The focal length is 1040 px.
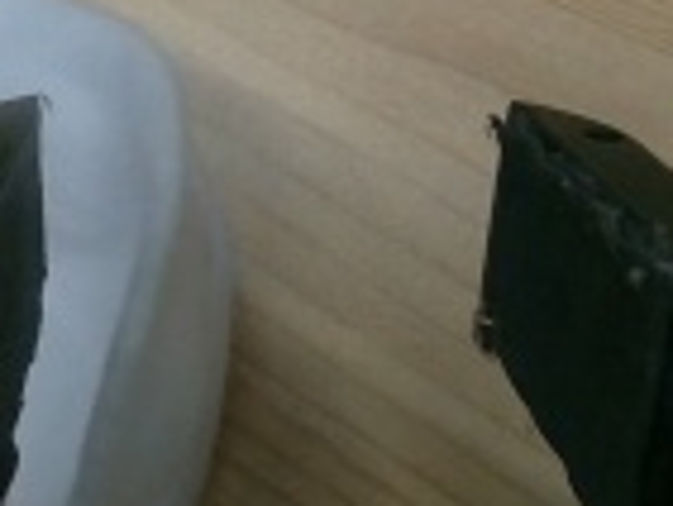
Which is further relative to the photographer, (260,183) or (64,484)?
(260,183)

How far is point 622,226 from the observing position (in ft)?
0.277

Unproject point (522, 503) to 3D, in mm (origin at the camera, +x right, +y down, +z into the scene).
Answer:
(23, 32, 143)

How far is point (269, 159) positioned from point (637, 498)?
88 millimetres

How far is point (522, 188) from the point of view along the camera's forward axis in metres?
0.101

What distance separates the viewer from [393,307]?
0.151m

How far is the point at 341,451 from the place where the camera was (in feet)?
0.476

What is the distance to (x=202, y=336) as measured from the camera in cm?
14.7

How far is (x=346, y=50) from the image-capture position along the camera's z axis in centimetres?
16.4

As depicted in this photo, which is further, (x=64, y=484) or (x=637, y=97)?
(x=637, y=97)

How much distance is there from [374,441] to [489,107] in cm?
5.3

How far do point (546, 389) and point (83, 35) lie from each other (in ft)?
0.299

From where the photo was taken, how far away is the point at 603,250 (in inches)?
3.40

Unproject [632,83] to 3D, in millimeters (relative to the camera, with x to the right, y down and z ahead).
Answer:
(43, -26, 161)

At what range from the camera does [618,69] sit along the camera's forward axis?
0.162 meters

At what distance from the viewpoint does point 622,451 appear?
85 millimetres

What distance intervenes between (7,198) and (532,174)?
47 mm

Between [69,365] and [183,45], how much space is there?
57 millimetres

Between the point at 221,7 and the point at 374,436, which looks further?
the point at 221,7

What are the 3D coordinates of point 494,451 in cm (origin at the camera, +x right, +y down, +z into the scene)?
(2.0, 2.6, 14.5)
